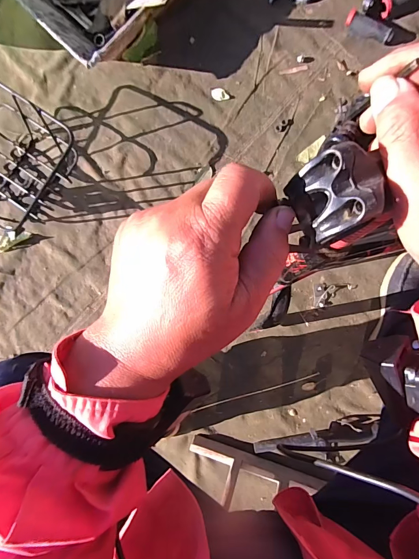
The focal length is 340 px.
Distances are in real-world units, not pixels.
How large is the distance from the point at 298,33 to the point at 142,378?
0.903 metres

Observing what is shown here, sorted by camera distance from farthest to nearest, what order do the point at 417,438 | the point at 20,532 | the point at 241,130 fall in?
the point at 241,130 → the point at 417,438 → the point at 20,532

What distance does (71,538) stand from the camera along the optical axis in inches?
6.49

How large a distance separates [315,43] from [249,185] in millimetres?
825

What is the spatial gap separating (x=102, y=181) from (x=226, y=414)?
0.604 meters

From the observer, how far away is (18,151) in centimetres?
85.5

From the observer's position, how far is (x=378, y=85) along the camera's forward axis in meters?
0.184

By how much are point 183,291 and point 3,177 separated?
0.848m

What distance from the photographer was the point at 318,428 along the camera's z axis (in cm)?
70.8

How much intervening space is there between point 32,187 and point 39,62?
28.1 cm

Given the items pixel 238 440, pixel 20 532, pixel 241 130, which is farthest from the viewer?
pixel 241 130

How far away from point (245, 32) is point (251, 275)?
0.845 metres

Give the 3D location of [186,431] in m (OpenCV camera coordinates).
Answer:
(-0.050, 0.352, 0.746)

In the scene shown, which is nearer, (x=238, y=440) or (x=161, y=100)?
(x=238, y=440)

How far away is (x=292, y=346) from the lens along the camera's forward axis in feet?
2.454

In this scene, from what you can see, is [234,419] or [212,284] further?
[234,419]

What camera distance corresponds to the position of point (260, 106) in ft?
2.713

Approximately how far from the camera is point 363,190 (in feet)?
0.561

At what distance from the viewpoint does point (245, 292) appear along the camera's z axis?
0.186 meters

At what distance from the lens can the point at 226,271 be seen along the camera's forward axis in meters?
0.177

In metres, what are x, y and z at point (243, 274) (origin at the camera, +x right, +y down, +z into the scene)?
(0.019, -0.001, 0.189)

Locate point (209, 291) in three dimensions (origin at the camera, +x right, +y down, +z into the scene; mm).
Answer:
(0, 8, 172)

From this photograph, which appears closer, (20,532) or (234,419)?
(20,532)
